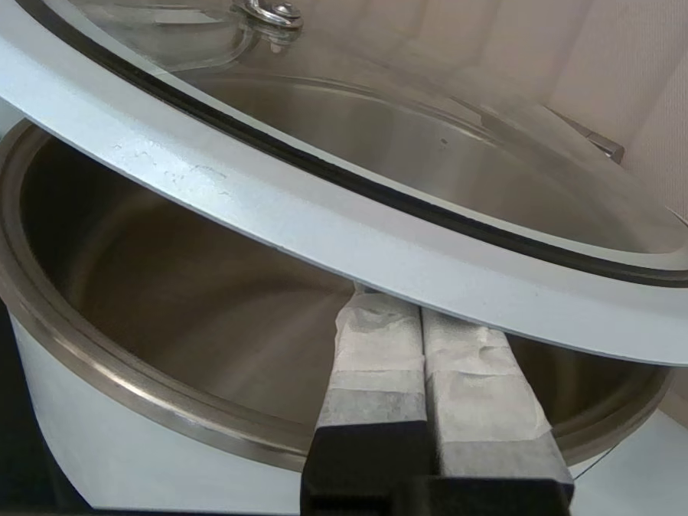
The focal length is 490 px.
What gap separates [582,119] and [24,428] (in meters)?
0.408

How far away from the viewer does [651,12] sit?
329 mm

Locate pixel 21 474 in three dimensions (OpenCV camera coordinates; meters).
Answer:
(-0.133, 0.089, 0.210)

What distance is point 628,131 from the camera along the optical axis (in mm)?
353

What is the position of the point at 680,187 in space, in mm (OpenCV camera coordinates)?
(240, -50, 334)

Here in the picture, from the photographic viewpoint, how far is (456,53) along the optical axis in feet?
1.485

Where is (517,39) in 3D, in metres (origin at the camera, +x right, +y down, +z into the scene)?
(0.147, -0.185, 0.406)

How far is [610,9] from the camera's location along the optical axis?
0.348 metres

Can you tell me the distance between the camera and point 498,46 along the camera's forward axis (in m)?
0.420

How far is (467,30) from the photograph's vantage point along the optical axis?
0.439 m

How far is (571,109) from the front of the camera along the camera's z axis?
38.3 cm

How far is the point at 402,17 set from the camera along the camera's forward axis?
0.490 m

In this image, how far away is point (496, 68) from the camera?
425mm
